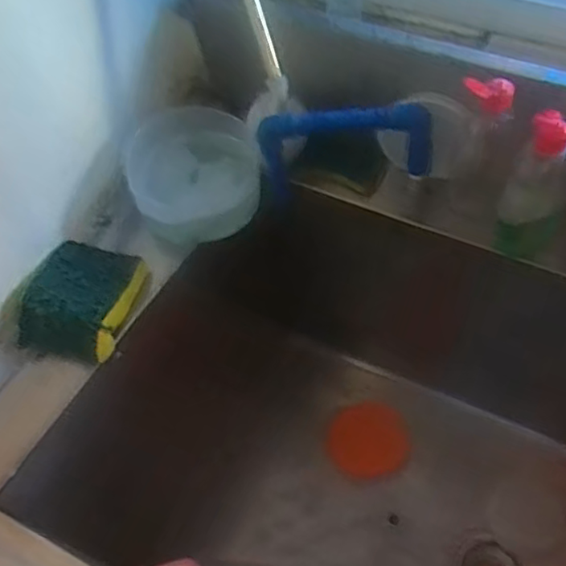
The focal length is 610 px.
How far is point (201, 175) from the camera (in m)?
0.662
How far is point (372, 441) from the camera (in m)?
0.934
